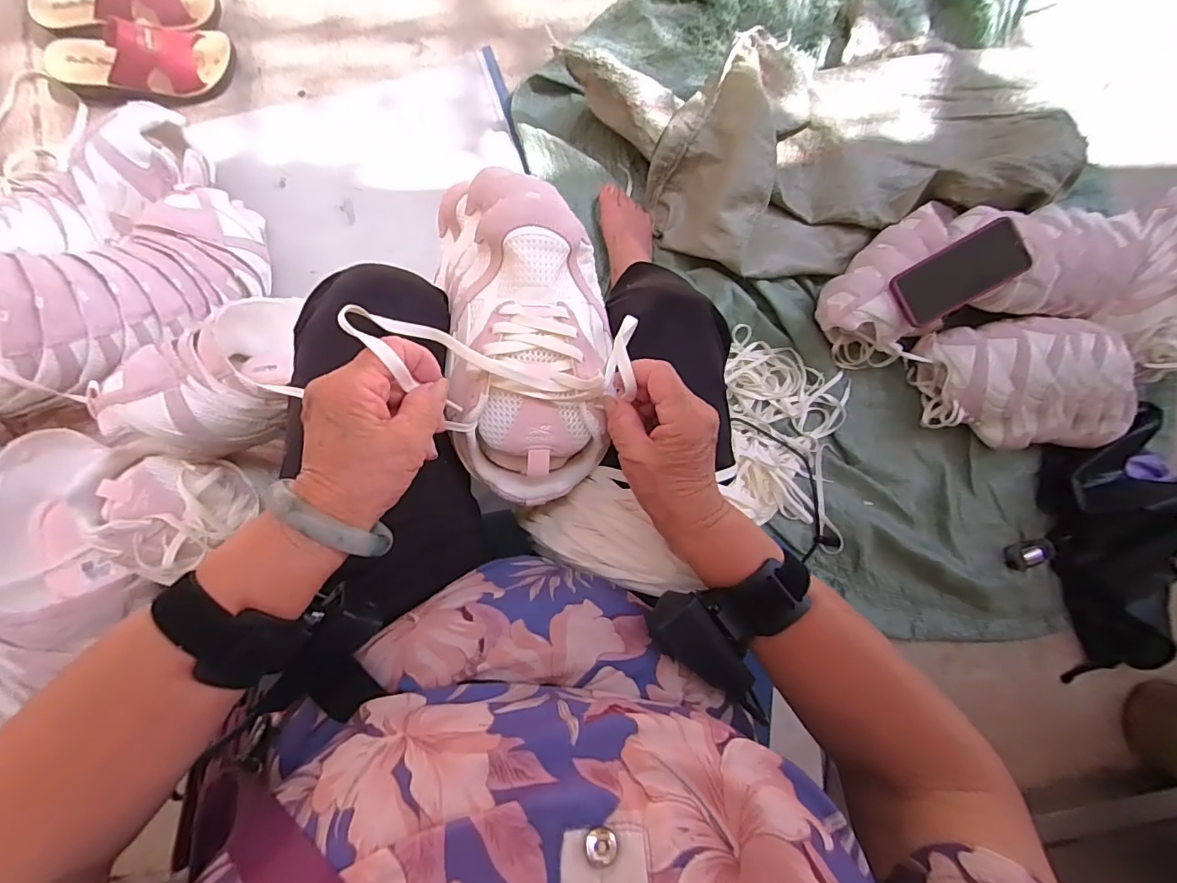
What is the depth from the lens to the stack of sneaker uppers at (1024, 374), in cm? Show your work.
Edges: (912, 383), (1134, 379)
True size parallel to the image plane ≈ 36.2 cm
Apparent size = sqrt((1134 - 912)^2 + (383 - 379)^2) = 222 px
Focal length ≈ 500 px
Distance = focal length * true size / apparent size = 500 * 36.2 / 222 = 81.5 cm
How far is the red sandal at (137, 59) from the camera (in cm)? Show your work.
Edges: (44, 49), (230, 68)
True size parallel to the image plane ≈ 25.3 cm
Apparent size = sqrt((230 - 44)^2 + (68 - 49)^2) = 187 px
Distance = focal length * true size / apparent size = 500 * 25.3 / 187 = 67.6 cm
